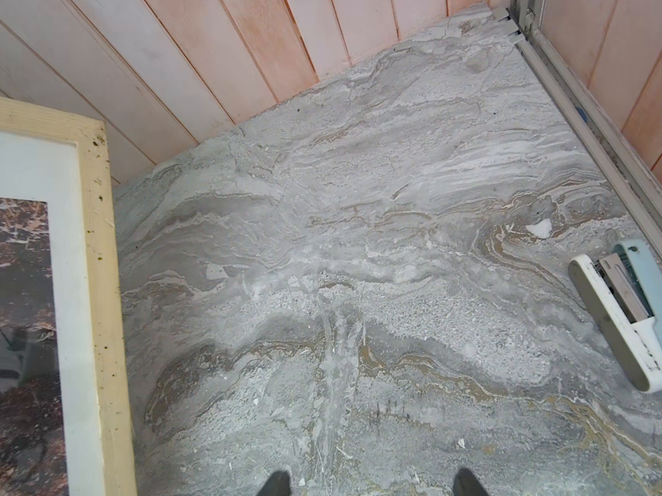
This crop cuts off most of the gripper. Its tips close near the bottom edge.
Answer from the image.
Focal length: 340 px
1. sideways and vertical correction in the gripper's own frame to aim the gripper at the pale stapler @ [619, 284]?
Right by 0.194m, down by 0.020m
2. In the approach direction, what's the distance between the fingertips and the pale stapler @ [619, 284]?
Approximately 0.171m
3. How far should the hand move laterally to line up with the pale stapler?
Right by 0.194m
